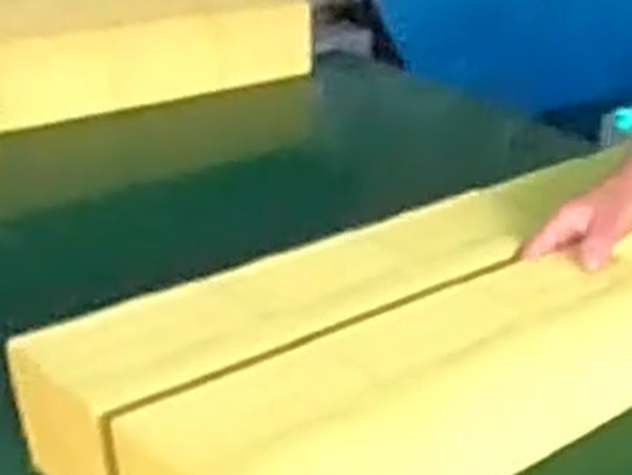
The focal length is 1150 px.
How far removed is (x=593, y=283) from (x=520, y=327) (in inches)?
3.47

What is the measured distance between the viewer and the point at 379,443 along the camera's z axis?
2.729 feet

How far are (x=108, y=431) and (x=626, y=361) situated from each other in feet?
1.388

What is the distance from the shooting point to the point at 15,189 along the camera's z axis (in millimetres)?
1672

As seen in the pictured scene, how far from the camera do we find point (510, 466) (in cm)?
88.4

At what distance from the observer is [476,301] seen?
0.905 metres

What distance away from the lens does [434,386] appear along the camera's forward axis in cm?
85.8

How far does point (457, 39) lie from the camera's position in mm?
2107

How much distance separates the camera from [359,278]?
96.4cm

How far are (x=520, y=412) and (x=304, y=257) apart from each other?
22.2 centimetres

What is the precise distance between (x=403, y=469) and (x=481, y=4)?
1418mm

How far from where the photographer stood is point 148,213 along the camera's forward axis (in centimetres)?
198.5

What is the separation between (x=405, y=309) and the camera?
0.876m

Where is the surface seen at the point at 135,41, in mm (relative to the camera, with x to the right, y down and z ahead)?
(-225, -252, 1620)

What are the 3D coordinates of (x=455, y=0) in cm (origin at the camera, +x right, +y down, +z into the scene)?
(25.2, -41.9, 207.7)

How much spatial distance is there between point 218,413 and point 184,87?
3.148 feet

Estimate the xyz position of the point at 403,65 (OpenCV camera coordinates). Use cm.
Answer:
(16.0, -30.0, 206.8)
